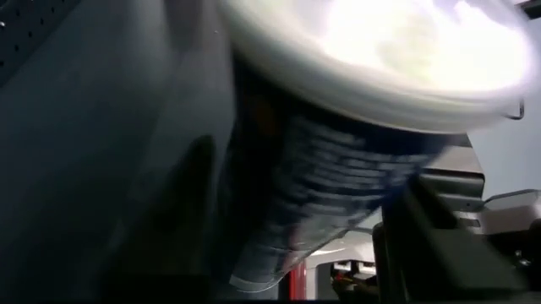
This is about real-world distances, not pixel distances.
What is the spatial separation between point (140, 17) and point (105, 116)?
7.32 inches

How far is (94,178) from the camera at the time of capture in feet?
0.80

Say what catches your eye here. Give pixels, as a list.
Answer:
- blue can (314, 193)

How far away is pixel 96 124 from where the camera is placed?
0.901 feet

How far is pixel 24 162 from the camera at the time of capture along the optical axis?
0.24 meters

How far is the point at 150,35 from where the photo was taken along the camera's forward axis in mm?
366

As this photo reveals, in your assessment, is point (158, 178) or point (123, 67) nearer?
point (158, 178)

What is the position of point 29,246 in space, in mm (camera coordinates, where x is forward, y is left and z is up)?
(208, 178, -65)

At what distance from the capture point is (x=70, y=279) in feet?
0.66

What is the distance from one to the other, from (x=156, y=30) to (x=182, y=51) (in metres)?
0.06

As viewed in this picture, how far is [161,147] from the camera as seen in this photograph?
0.27 metres

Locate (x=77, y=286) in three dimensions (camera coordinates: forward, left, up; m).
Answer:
(0.198, 0.135, -0.091)

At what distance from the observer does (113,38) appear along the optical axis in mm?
353

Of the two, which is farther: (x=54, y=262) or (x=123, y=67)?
(x=123, y=67)

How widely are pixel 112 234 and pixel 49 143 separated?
112mm

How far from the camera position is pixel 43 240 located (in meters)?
0.21

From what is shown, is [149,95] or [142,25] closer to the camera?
[149,95]
